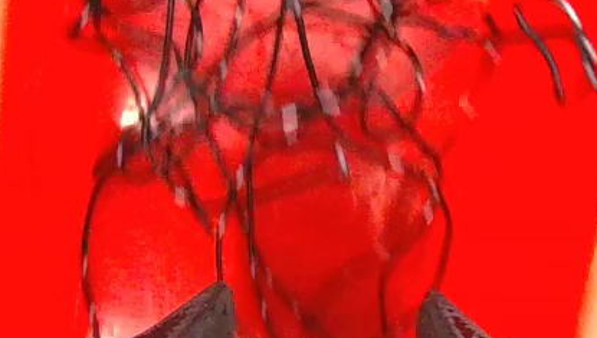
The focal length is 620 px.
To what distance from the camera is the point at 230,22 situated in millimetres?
168

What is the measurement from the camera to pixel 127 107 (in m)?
0.169

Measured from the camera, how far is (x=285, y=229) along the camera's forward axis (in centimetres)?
17.9

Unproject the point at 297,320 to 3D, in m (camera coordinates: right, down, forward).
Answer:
(0.000, 0.046, 0.186)

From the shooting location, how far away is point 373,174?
18.1 centimetres

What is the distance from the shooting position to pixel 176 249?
0.579 ft

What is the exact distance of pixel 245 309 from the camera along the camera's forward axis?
0.598 feet

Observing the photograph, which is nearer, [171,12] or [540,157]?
[171,12]

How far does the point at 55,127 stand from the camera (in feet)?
0.550

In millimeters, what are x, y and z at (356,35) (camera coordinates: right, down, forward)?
(16, -36, 174)

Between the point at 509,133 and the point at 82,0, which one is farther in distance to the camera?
the point at 509,133

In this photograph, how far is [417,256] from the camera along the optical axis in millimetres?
188

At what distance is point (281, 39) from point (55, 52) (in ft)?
0.187

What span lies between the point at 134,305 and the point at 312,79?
8.1 cm

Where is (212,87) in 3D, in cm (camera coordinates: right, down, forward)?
(-2.2, -2.1, 17.0)

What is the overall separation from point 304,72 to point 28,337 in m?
0.106

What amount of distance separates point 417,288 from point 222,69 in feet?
0.287

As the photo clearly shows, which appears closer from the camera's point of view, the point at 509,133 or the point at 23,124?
the point at 23,124

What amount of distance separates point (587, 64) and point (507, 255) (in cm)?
6.4

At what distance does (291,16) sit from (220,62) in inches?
0.88

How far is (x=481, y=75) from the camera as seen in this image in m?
0.181
